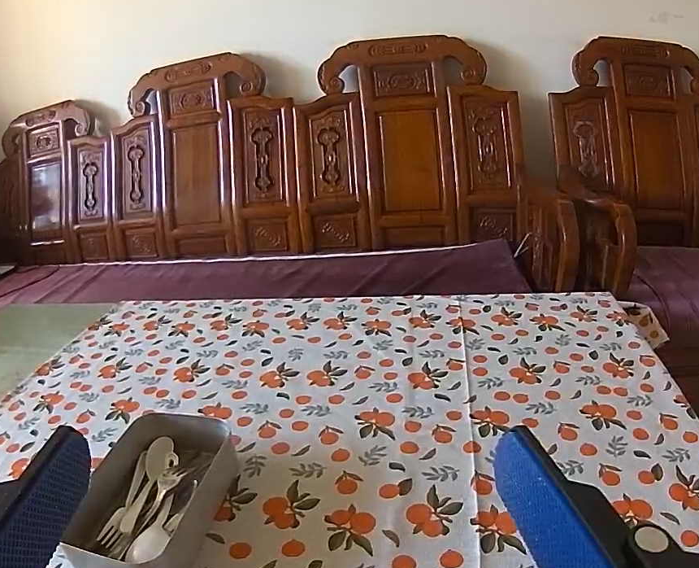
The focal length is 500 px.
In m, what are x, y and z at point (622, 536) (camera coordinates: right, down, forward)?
(0.051, 0.045, 0.073)

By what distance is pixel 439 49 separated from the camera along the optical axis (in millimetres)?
1401

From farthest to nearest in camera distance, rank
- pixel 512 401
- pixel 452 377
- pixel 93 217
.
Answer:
pixel 93 217 → pixel 452 377 → pixel 512 401

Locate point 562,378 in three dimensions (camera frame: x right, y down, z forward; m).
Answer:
(0.290, 0.125, 0.625)

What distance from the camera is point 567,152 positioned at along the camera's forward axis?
1.402 metres

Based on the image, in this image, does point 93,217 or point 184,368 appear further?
point 93,217

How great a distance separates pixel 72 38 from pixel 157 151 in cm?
64.9

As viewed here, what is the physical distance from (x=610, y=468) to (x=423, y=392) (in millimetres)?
259

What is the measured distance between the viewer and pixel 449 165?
146.9 cm

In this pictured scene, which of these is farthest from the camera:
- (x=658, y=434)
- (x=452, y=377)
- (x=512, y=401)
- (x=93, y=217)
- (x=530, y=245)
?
(x=93, y=217)

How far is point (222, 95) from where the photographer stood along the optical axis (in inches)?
61.02

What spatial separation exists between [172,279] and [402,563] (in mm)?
1222

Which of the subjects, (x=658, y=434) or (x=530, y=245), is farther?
(x=530, y=245)

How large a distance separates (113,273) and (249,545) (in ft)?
4.444

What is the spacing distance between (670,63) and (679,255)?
2.040 ft

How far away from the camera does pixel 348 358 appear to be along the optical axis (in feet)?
2.386

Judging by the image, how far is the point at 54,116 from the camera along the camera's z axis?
166.9 centimetres

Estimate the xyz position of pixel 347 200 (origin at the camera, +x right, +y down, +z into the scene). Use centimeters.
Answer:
(-0.4, -25.7, 153.8)

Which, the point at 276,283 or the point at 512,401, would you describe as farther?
the point at 276,283

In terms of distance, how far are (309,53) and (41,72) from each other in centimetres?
114.3

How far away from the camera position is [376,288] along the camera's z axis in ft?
4.067

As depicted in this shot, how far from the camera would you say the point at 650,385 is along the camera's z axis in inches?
22.79

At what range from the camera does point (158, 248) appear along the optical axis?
66.08 inches
